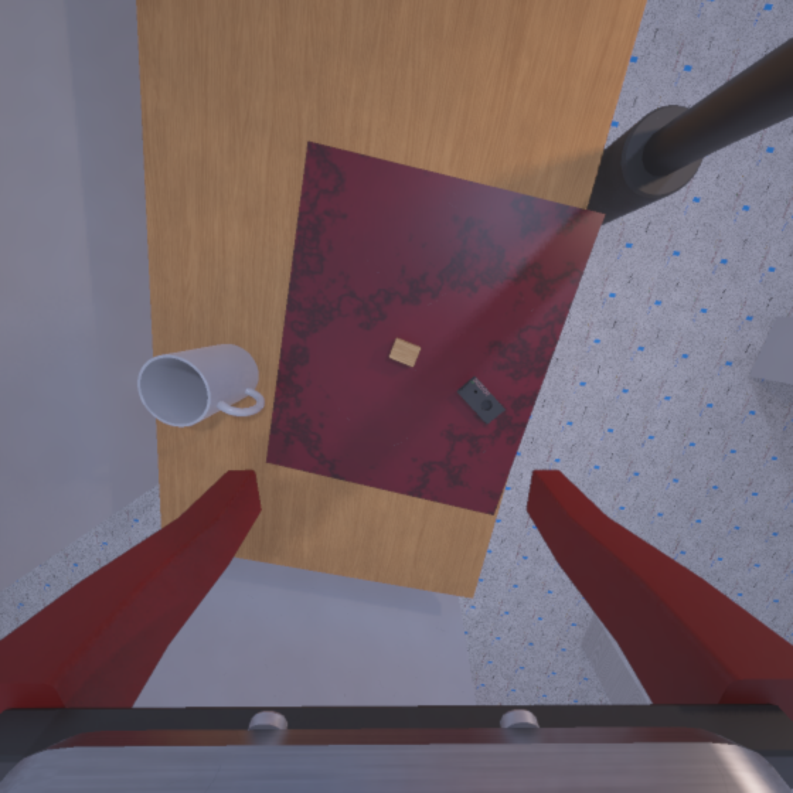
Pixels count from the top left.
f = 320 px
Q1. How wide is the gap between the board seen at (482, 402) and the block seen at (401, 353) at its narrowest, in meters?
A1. 0.07 m.

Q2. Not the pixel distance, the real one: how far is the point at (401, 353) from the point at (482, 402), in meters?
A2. 0.14 m.

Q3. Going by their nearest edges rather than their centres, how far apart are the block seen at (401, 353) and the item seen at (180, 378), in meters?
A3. 0.18 m.

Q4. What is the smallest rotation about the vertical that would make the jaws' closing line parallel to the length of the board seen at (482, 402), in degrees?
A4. 46°.

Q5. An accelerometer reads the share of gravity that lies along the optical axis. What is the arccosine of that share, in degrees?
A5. 16°.

